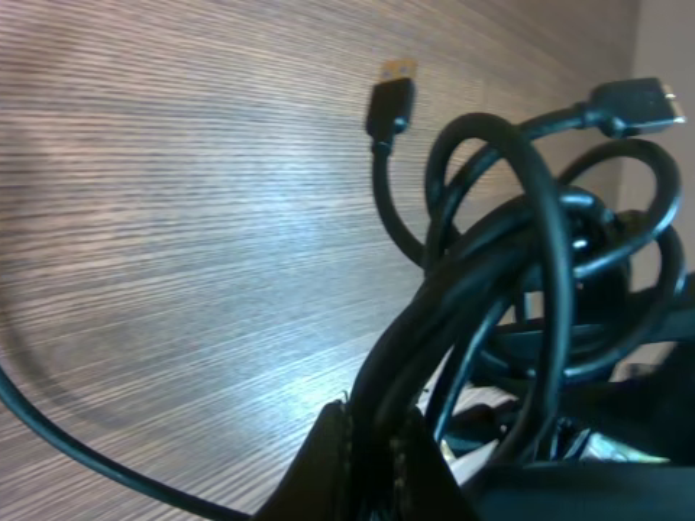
Compared with pixel [129, 453], is pixel [681, 329] farther from the camera? Return a boolean.
=> False
Compared with pixel [196, 459], is pixel [71, 48] farther from the camera? Return a boolean.
=> False
Compared with pixel [436, 484], is pixel [235, 335] farther from the camera? Return a boolean.
=> True
what is distance of pixel [458, 335] to the camera
(Unit: cm) A rough figure will do. Tell me briefly.
=> I'd say 9 cm.
Compute the norm of the vector from pixel [196, 459] to pixel [458, 335]. (Unit: cm) A rough figure will do. Tell me briefly.
=> Roughly 20 cm.
Find the distance between pixel [681, 329] and pixel [129, 453]. (Unit: cm) A rough figure will do. Tell me briefly.
=> Around 22 cm.
Could you work out the distance between pixel [235, 335] and pixel [71, 48] in cm? A rough figure will do. Tell me briefly.
=> About 14 cm.
